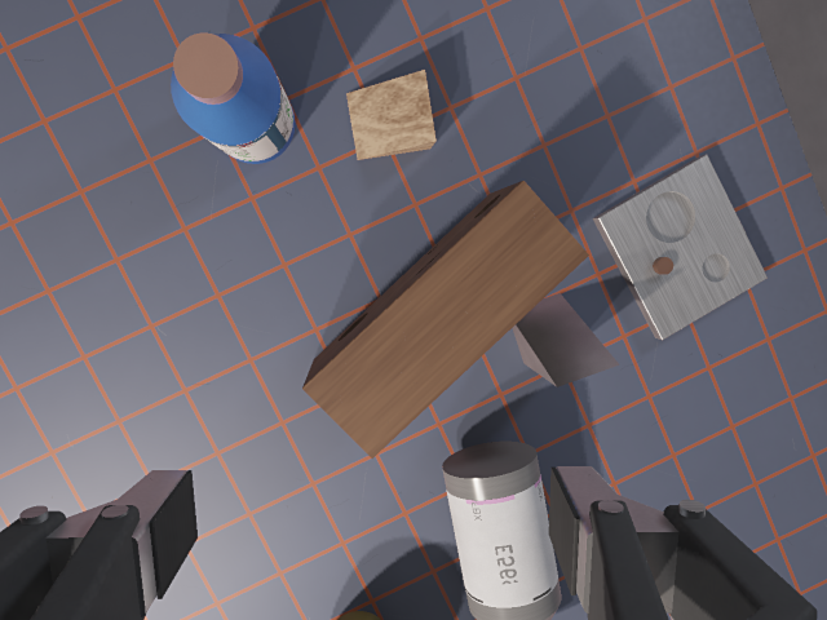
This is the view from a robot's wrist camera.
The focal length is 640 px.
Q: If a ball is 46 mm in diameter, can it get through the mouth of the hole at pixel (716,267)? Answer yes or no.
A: No
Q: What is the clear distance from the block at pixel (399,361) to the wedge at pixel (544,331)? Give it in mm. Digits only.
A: 13
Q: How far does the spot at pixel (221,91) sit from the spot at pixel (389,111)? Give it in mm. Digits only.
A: 151
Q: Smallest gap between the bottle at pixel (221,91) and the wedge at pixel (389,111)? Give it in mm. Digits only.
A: 38
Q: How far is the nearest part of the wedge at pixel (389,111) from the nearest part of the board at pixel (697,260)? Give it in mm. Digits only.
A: 129
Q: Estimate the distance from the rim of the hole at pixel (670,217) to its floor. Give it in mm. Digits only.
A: 5
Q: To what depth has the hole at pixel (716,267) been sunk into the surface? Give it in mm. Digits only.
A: 4
